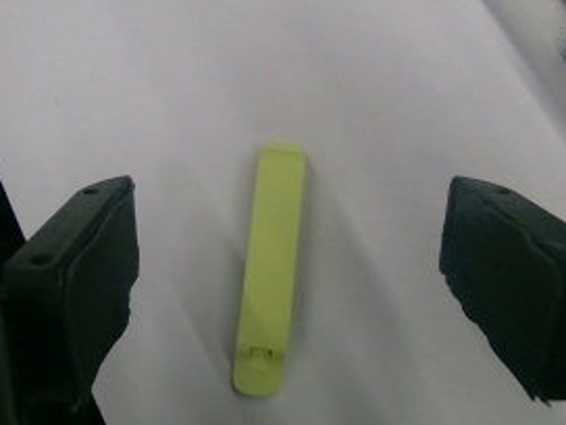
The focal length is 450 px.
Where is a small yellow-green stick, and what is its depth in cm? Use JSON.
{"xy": [269, 276], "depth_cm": 12.2}
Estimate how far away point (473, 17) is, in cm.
14.2
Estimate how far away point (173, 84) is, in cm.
14.0
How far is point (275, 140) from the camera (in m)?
0.136
